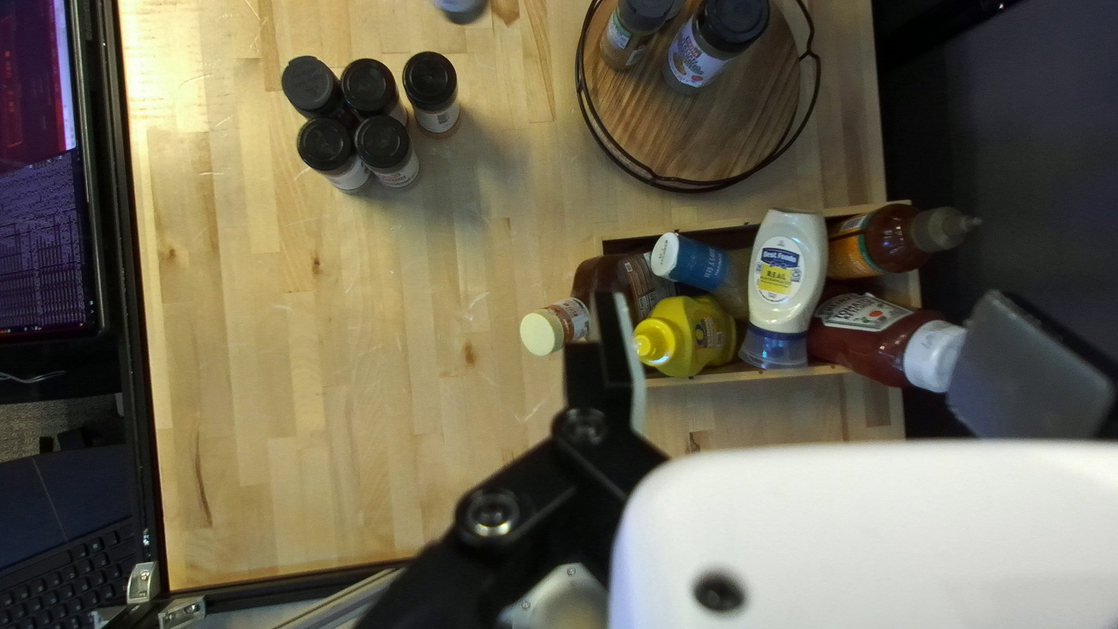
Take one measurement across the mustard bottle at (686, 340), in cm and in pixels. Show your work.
Physical span ≈ 7.1 cm
Opposite edges: (676, 296), (694, 375)
Apparent span = √((694 − 676)² + (375 − 296)²) = 81 px
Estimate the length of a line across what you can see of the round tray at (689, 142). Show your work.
Physical span ≈ 25.3 cm
Opposite edges: (577, 96), (817, 96)
Apparent span = 817 − 577 = 240 px
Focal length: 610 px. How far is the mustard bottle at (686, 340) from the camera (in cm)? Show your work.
Distance = focal length × physical span / apparent span = 610 × 7.1 / 81 = 53.5 cm
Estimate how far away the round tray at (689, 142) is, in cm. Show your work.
Distance = focal length × physical span / apparent span = 610 × 25.3 / 240 = 64.3 cm
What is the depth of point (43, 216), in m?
0.588
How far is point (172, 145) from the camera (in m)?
0.589
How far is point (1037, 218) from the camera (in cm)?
67.3
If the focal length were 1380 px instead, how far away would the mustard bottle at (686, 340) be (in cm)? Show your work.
Distance = focal length × physical span / apparent span = 1380 × 7.1 / 81 = 121.0 cm
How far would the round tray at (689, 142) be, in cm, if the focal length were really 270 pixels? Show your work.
Distance = focal length × physical span / apparent span = 270 × 25.3 / 240 = 28.5 cm
